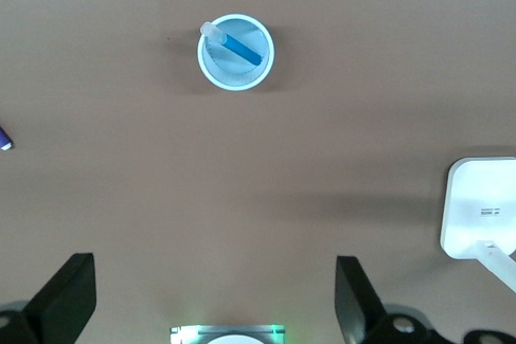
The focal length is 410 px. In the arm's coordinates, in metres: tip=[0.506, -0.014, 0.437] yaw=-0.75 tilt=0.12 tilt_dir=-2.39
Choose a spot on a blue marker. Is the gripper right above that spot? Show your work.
Blue marker: pixel (236, 46)
Going straight down, the gripper lands at: (237, 88)
Offset right in the picture ≈ 0.001 m
Offset up in the picture ≈ 0.065 m
Picture right, in the arm's axes = (cos(yaw), sin(yaw)) = (cos(-0.75), sin(-0.75)) = (0.732, -0.682)
Picture up, in the arm's axes = (-sin(yaw), cos(yaw)) = (0.682, 0.732)
Move = offset right × picture right + offset up × picture up = 0.001 × (0.732, -0.682) + 0.065 × (0.682, 0.732) = (0.045, 0.047) m
Target = tip + move = (0.506, -0.014) + (0.045, 0.047) = (0.551, 0.033) m
Distance to move = √(0.045² + 0.047²) = 0.065 m
Lined up (within 0.02 m)? 0.065 ≥ 0.02, so no
